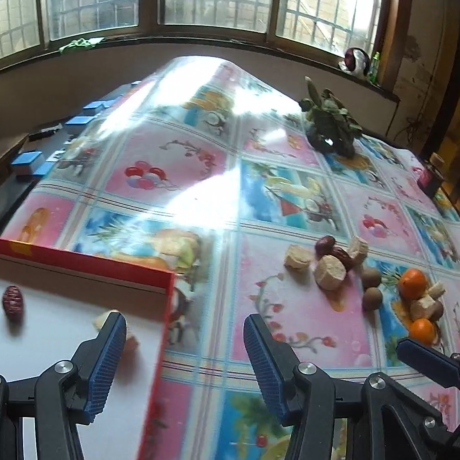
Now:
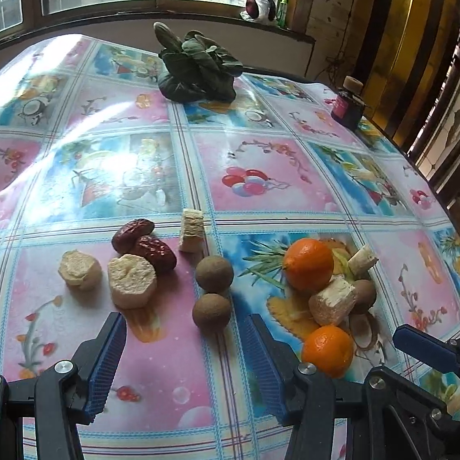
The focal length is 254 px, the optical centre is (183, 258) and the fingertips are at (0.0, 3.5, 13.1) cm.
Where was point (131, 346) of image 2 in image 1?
[329, 313]
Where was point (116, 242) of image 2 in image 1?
[318, 247]
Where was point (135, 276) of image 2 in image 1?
[337, 269]
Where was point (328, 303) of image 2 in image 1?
[423, 306]
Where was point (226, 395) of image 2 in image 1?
[375, 350]
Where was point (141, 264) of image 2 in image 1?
[338, 263]
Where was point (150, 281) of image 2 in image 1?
[344, 274]
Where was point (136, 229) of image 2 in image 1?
[329, 242]
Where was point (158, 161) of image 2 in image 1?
[323, 198]
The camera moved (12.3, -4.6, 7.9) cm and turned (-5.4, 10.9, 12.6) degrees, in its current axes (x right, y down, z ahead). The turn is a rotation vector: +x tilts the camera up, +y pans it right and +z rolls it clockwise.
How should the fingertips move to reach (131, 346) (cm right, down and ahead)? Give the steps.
Same point in image 1: (329, 313)
Lens distortion: too large to triangulate
Estimated depth ~ 13.5 cm
Right of the camera ~ -3.0 cm
Down from the camera ~ 4.9 cm
From the fingertips = (right, down, depth) - fingertips = (-3.0, 4.9, 13.5) - (0.0, 3.5, 13.1) = (-3.0, 1.4, 0.4) cm
If I closed now, would that point be between the fingertips? maybe
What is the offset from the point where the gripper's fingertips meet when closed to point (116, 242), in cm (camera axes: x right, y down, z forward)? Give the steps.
Same point in image 1: (318, 247)
Lens distortion: too large to triangulate
Estimated depth ~ 15.7 cm
Right of the camera ~ -4.3 cm
Down from the camera ~ -1.0 cm
From the fingertips = (right, down, depth) - fingertips = (-4.3, -1.0, 15.7) - (0.0, 3.5, 13.1) = (-4.3, -4.5, 2.6) cm
If I closed now, would that point be between the fingertips? no
